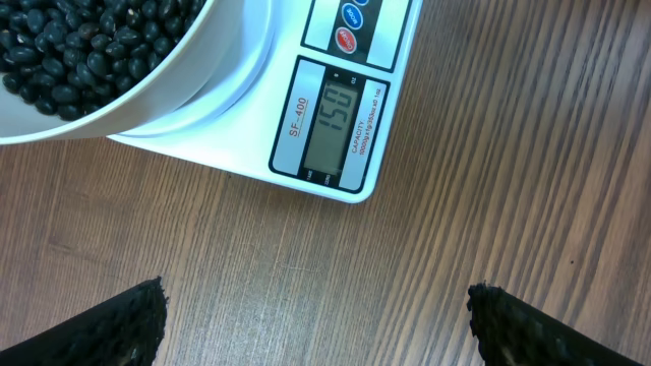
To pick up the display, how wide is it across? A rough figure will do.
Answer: About 0.02 metres.
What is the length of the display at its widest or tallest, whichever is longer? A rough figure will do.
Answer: About 0.05 metres.
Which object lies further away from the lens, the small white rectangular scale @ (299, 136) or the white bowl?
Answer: The small white rectangular scale.
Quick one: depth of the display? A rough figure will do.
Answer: About 0.19 metres.
